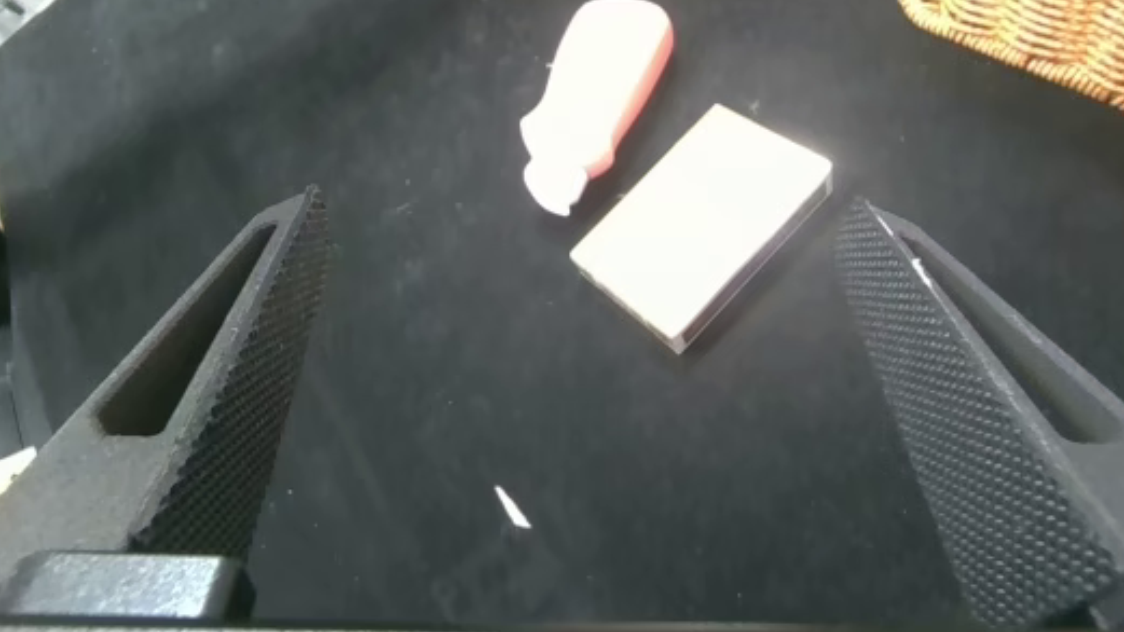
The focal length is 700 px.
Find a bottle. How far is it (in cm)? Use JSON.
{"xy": [618, 37], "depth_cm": 33.9}
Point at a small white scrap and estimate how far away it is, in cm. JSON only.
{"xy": [508, 503], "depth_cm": 27.9}
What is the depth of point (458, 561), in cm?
27.5
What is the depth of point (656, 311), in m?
0.276
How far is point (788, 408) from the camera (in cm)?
25.5
